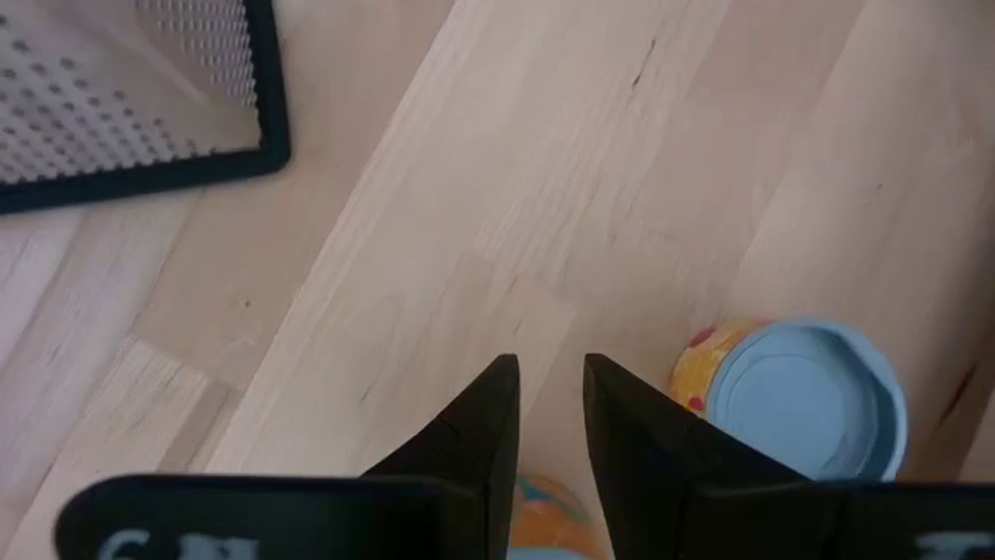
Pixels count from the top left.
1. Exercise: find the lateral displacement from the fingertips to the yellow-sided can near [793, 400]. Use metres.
0.085 metres right
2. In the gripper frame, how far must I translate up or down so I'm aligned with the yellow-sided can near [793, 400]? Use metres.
0.035 metres down
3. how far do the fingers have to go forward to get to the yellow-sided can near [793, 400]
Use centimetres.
4.4 centimetres
